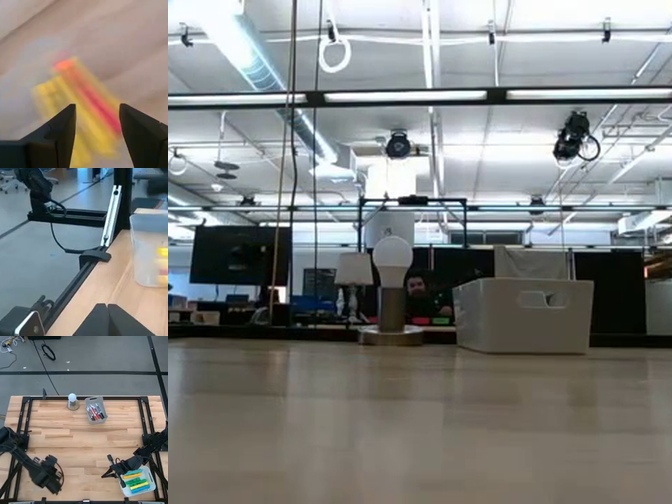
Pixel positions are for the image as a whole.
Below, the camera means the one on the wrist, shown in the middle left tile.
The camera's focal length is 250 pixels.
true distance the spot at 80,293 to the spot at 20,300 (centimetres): 141
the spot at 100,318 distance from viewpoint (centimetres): 9
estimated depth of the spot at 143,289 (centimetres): 40
